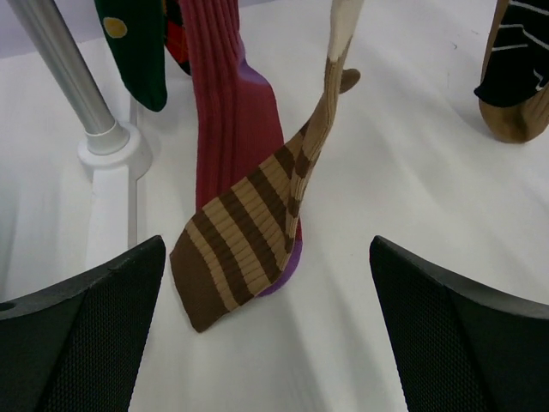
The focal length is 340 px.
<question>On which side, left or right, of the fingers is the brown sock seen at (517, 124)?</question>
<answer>Right.</answer>
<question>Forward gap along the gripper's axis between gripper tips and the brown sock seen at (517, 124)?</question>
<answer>0.148 m.</answer>
